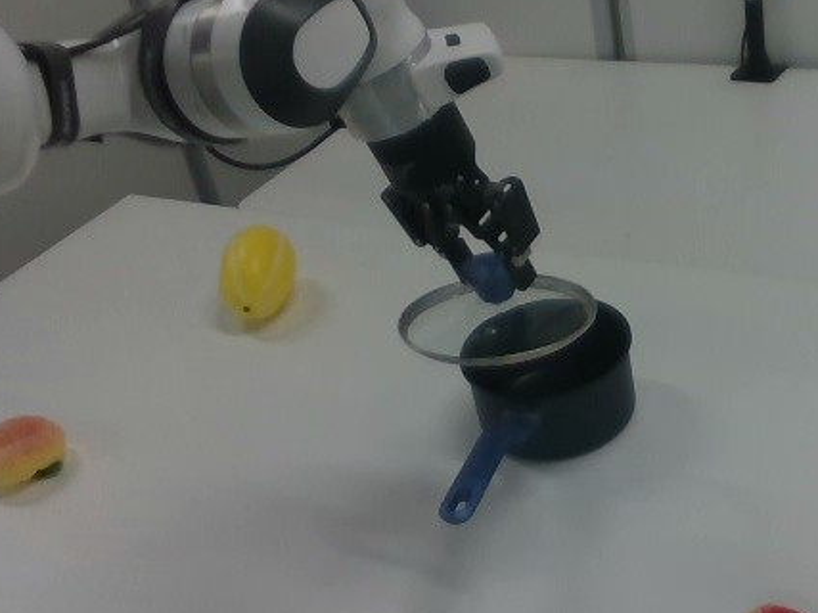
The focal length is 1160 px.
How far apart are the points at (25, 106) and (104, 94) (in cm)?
18.2
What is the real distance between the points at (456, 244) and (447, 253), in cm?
1.2
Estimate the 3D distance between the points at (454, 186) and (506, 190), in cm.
4.4
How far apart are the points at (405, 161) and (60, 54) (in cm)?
24.8
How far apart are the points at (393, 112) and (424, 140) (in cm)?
3.6
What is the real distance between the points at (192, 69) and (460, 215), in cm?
24.4
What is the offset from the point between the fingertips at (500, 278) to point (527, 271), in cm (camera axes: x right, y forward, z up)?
2.5, -3.8, 0.5
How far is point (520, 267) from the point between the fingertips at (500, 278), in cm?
4.6
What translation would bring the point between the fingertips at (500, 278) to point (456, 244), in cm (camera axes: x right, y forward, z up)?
-3.7, -0.1, 2.9
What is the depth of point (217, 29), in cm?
73.4
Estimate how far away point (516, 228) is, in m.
0.907
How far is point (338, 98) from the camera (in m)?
0.766
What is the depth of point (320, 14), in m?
0.743
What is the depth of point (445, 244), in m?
0.978
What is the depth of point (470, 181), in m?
0.900
